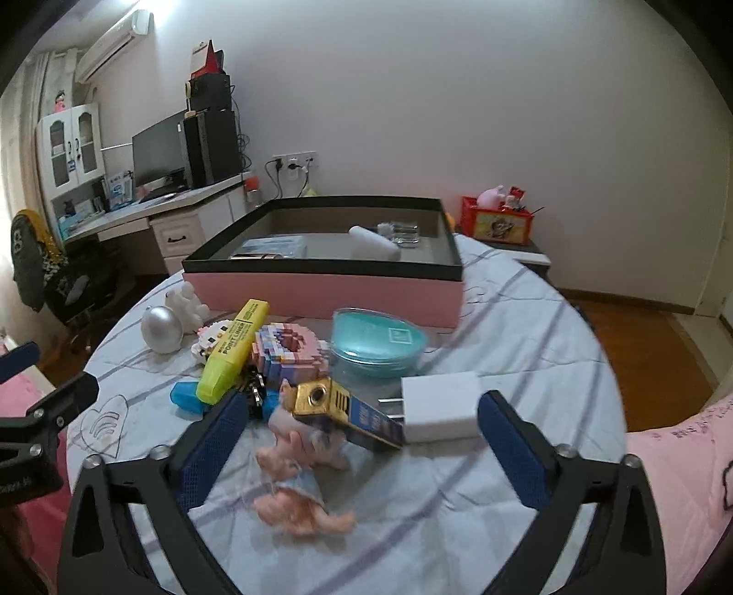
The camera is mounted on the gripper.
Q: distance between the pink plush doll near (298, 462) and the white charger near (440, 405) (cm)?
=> Just about 8 cm.
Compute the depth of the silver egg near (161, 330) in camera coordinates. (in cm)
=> I'd estimate 21 cm.
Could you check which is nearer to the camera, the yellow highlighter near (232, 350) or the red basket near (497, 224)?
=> The yellow highlighter, it seems.
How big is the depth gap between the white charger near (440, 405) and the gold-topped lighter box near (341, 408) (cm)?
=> It's 4 cm farther away.
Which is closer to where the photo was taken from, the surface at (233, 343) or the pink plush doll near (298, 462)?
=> Should be the pink plush doll near (298, 462).
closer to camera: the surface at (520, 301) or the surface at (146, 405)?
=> Closer: the surface at (146, 405)
